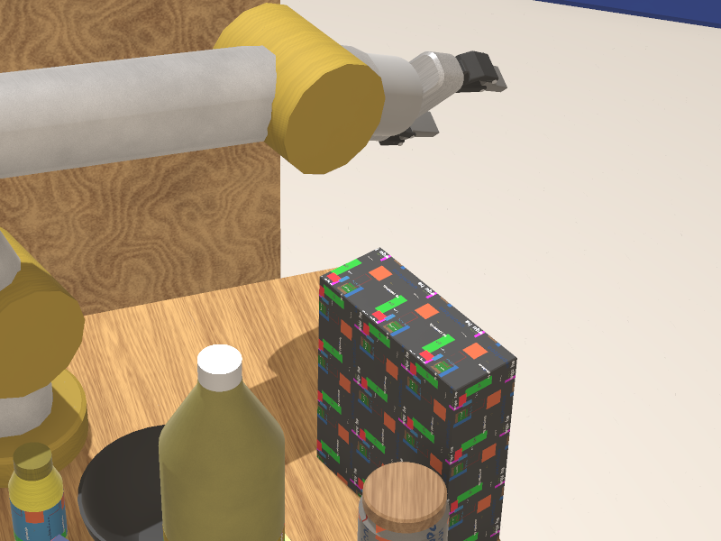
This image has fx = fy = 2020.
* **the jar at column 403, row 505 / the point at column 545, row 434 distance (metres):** 1.21
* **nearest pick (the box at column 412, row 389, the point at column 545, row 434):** box at column 412, row 389
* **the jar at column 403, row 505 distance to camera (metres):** 1.50
